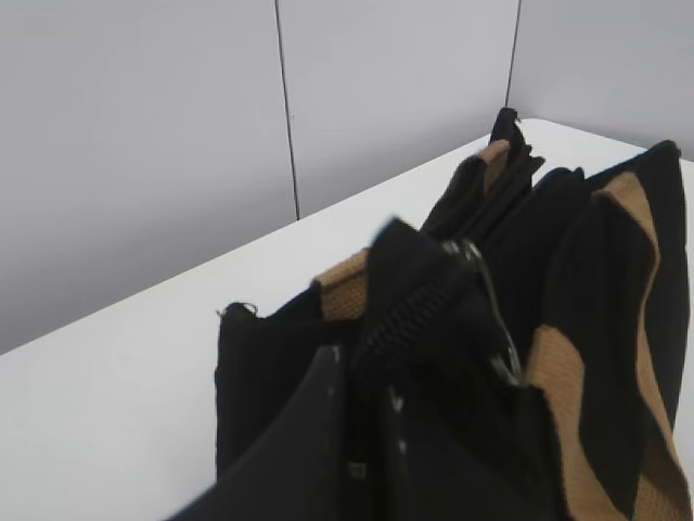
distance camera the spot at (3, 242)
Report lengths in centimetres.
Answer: Approximately 50.8cm.
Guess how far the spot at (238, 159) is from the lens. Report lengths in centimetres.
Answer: Close to 64.5cm.
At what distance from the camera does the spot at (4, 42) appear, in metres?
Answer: About 0.443m from the camera.
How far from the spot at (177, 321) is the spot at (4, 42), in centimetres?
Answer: Around 27.1cm.
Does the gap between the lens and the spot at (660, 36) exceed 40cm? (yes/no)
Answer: Yes
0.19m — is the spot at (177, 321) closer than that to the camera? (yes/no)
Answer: No
